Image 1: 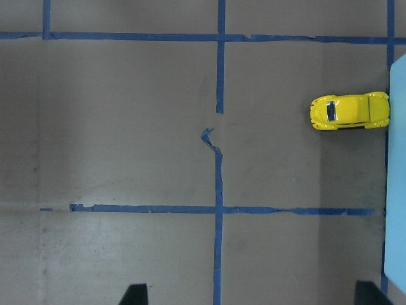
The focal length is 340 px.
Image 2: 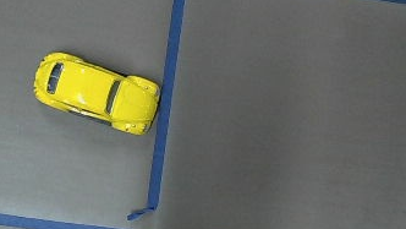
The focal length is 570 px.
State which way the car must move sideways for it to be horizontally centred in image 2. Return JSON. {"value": "right"}
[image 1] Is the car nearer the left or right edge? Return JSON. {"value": "right"}
